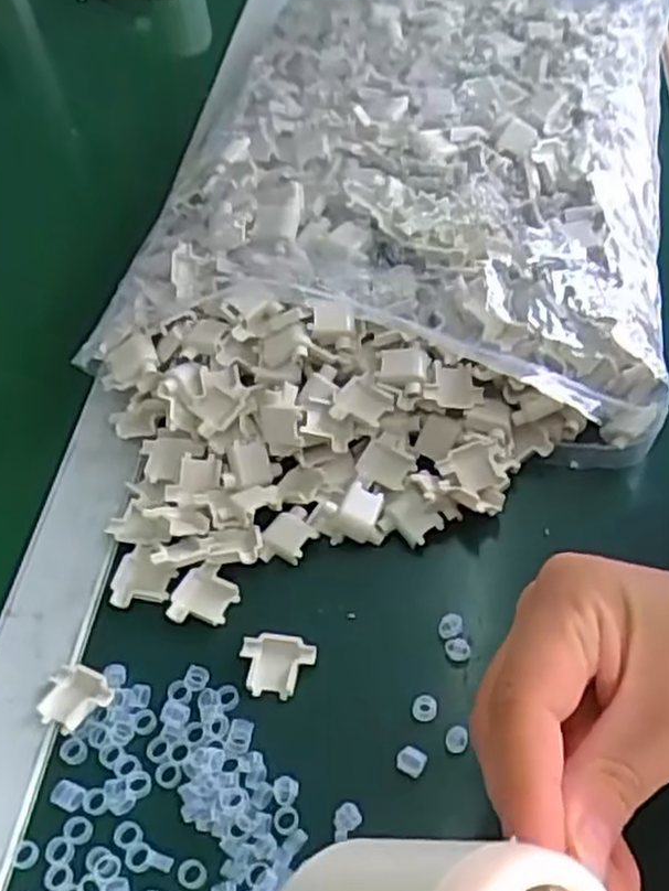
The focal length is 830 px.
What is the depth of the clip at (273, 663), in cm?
34.4
